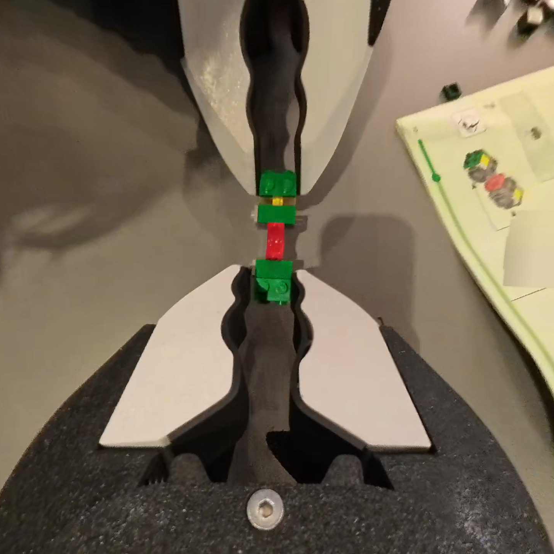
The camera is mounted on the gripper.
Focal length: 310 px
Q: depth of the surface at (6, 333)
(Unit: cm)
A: roughly 15.2 centimeters
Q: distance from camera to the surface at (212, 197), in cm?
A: roughly 17.2 centimeters
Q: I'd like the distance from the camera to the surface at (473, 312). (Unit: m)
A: roughly 0.163 meters
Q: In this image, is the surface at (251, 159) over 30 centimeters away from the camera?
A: no
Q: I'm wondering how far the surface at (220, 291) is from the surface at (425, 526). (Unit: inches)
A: roughly 3.2 inches
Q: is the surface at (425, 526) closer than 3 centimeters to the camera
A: no
